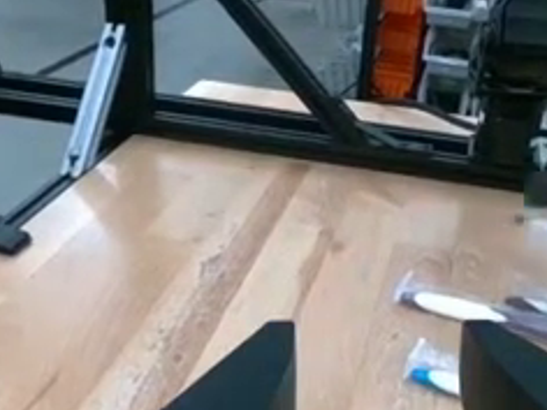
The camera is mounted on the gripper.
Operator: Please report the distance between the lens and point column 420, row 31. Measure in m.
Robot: Approximately 2.64 m.
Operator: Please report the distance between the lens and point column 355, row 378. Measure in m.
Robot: Approximately 0.43 m.
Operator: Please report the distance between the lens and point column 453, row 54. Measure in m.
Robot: Approximately 2.61 m.
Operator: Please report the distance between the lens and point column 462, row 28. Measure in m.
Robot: Approximately 2.56 m.
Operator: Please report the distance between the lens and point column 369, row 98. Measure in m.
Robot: Approximately 2.78 m.
